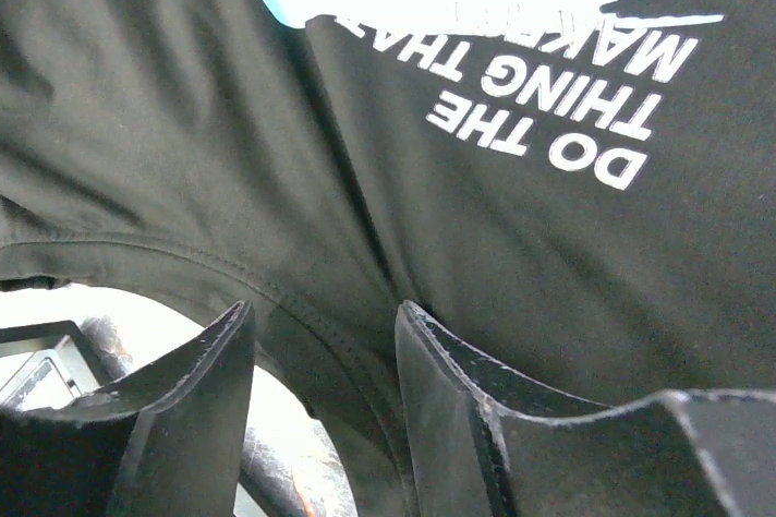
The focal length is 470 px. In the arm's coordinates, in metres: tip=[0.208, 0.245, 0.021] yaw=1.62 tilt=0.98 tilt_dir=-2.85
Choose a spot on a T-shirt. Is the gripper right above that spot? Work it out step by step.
T-shirt: at (497, 157)
Where the gripper would land: (337, 307)
Error right in the image ≈ 0.052 m
Error up in the image ≈ 0.046 m
Image right, in the arm's axes = (cos(yaw), sin(yaw)) = (cos(1.62), sin(1.62)) = (-0.049, 0.999)
Image up, in the arm's axes = (-sin(yaw), cos(yaw)) = (-0.999, -0.049)
Move = error right * image right + error up * image up = 0.052 * (-0.049, 0.999) + 0.046 * (-0.999, -0.049) = (-0.049, 0.050) m
Goal = tip + move = (0.208, 0.245) + (-0.049, 0.050) = (0.159, 0.295) m
Distance to move = sqrt((-0.049)^2 + 0.050^2) = 0.070 m
Lined up (within 0.02 m)? 0.070 >= 0.02, so no
